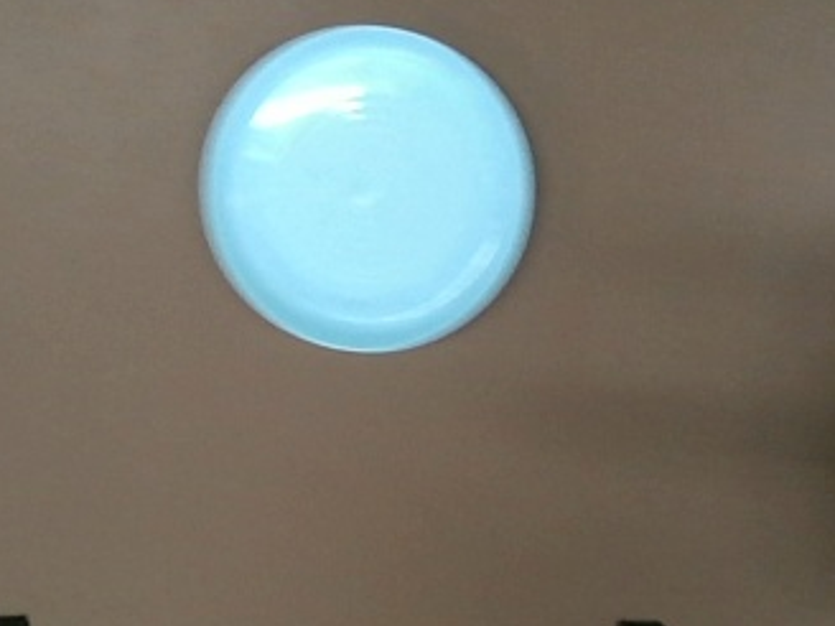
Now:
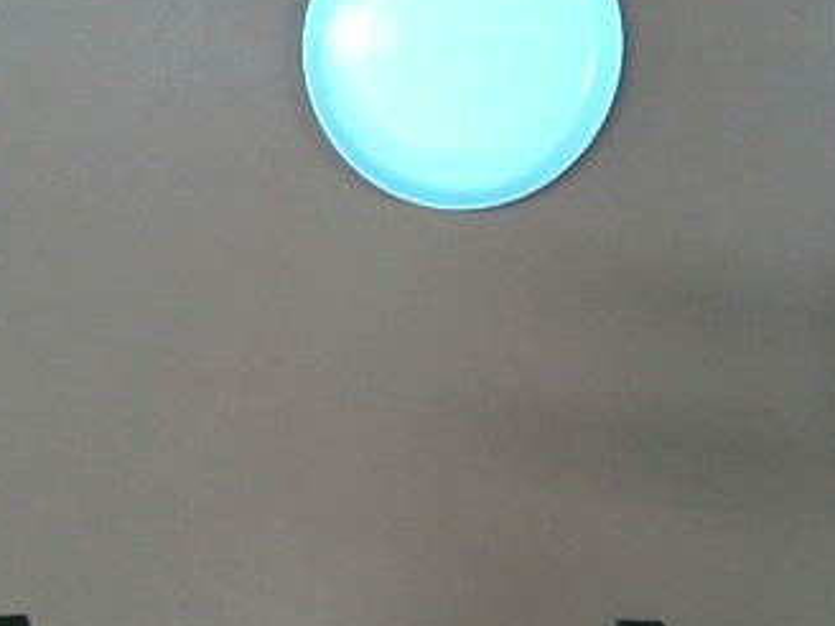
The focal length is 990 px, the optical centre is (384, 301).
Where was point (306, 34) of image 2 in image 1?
[207, 175]
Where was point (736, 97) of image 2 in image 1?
[651, 227]
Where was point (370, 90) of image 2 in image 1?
[277, 233]
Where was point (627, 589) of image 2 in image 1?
out of view
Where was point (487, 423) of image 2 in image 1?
[415, 562]
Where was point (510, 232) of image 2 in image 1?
[428, 370]
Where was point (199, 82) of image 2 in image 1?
[107, 229]
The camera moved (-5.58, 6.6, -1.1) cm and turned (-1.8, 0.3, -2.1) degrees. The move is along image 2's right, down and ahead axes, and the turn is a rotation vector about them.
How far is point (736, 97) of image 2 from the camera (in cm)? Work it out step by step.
Same point in image 1: (651, 227)
Lens distortion: small
Without the rotation = (651, 227) rotated by (1.8, -0.3, 2.1) degrees = (649, 206)
Parallax in y = 206 - 97 = 109 px
Pixels from centre = 206 - 301 = -95 px
Depth = (focal length * move down - pixels from centre * move ahead) / parallax = (990 * 6.6 - (-95) * (-1.1)) / 109 = (6534 - 104.5) / 109 = 6429.5 / 109 = 59.0 cm
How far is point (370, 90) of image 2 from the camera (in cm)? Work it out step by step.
Same point in image 1: (277, 233)
Lens distortion: small
Without the rotation = (277, 233) rotated by (1.8, -0.3, 2.1) degrees = (275, 198)
Parallax in y = 198 - 90 = 108 px
Pixels from centre = 198 - 301 = -103 px
Depth = (focal length * move down - pixels from centre * move ahead) / parallax = (990 * 6.6 - (-103) * (-1.1)) / 108 = (6534 - 113.3) / 108 = 6420.7 / 108 = 59.5 cm
